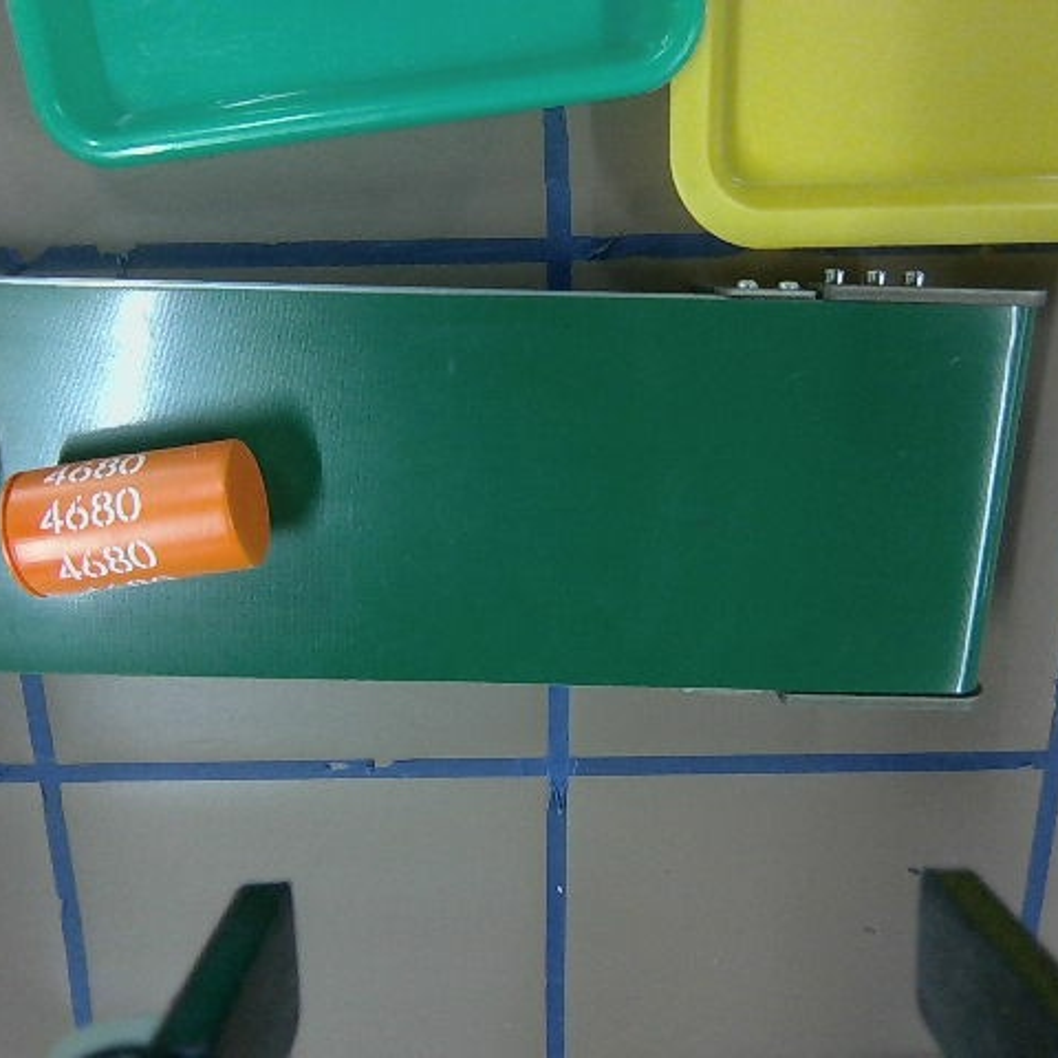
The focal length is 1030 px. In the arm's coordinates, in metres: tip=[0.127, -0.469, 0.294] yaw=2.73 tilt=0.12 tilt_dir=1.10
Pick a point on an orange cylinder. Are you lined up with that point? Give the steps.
Orange cylinder: pixel (135, 519)
Spot straight below the gripper: (561, 546)
Gap right in the picture ≈ -0.147 m
Gap up in the picture ≈ 0.019 m
Picture right, in the arm's axes = (cos(yaw), sin(yaw)) = (cos(2.73), sin(2.73)) = (-0.916, 0.400)
Picture up, in the arm's axes = (-sin(yaw), cos(yaw)) = (-0.400, -0.916)
Move = gap right × picture right + gap up × picture up = -0.147 × (-0.916, 0.400) + 0.019 × (-0.400, -0.916) = (0.127, -0.076) m
New position = tip + move = (0.127, -0.469) + (0.127, -0.076) = (0.254, -0.545) m
Distance to move = √(0.127² + (-0.076)²) = 0.148 m
Lined up (within 0.02 m)? 0.148 ≥ 0.02, so no
